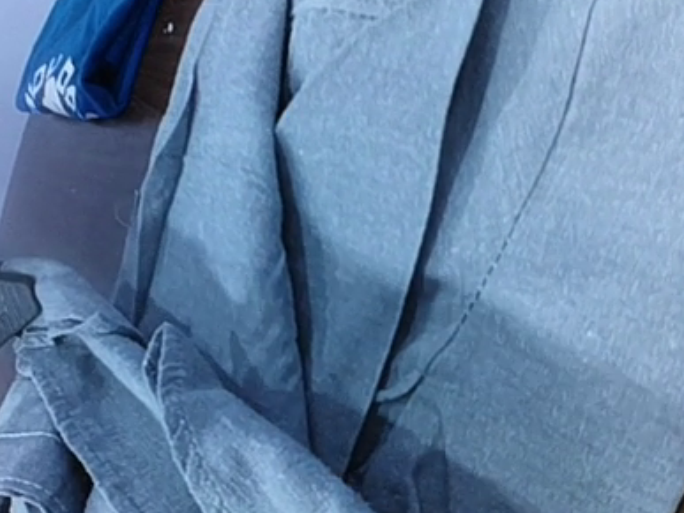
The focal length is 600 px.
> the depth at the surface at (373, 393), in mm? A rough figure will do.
I'd say 144 millimeters.
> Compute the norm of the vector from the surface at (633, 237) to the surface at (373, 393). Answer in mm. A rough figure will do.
The distance is about 72 millimeters.
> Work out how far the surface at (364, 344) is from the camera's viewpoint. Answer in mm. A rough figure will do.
About 149 millimeters from the camera.
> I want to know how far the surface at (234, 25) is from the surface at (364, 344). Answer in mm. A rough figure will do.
It's about 137 millimeters.
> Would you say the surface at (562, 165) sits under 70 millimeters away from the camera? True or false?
false
